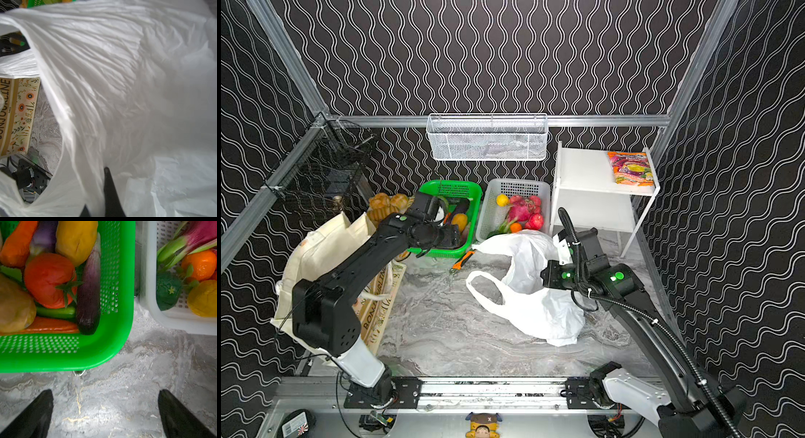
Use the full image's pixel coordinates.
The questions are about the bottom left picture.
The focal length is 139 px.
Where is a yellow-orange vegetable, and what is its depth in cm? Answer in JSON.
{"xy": [76, 234], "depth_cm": 19.7}
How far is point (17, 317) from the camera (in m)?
0.167
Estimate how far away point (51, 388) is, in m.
0.243
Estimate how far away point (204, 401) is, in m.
0.306
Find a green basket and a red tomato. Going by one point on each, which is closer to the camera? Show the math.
Green basket: at (40, 361), depth ≈ 15.3 cm
Red tomato: at (49, 279), depth ≈ 17.6 cm
Depths: 15.3 < 17.6
Closer: green basket
